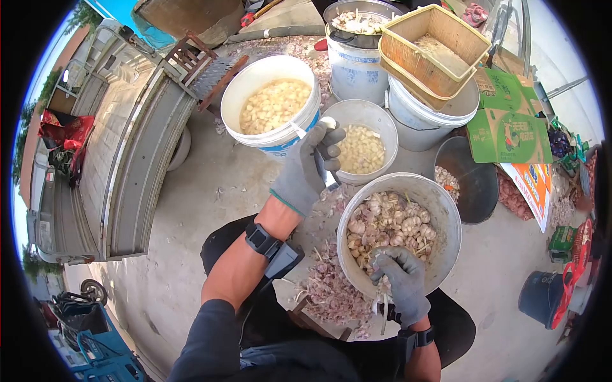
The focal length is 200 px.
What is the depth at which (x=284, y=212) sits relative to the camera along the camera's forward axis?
292 mm

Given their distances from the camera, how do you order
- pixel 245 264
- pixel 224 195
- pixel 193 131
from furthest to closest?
pixel 193 131
pixel 224 195
pixel 245 264

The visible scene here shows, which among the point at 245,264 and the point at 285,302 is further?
the point at 285,302

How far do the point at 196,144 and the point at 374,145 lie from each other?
954 mm

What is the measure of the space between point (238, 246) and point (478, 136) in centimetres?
69.9

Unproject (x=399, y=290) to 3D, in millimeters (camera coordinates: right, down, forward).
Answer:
(143, 163, 266)

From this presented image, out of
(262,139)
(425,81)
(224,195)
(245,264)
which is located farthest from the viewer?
(224,195)

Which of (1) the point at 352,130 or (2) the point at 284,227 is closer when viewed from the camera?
(2) the point at 284,227

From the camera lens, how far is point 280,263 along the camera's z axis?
27.5 centimetres

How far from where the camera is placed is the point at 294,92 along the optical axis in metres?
0.629

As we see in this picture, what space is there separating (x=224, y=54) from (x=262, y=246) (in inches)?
57.55

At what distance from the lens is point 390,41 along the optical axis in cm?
33.0

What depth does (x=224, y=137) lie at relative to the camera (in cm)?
94.5

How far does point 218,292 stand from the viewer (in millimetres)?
258

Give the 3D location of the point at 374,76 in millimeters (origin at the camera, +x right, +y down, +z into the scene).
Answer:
(226, -410, 593)

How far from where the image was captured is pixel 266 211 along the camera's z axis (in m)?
0.294

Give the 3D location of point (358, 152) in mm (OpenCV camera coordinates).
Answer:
(181, -144, 722)

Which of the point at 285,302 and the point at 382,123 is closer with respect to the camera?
the point at 382,123

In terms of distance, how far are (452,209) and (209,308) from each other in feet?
1.779

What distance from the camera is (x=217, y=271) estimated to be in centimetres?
27.3

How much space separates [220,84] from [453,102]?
98.1 centimetres

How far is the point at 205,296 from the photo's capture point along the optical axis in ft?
0.852

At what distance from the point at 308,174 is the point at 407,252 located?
214mm
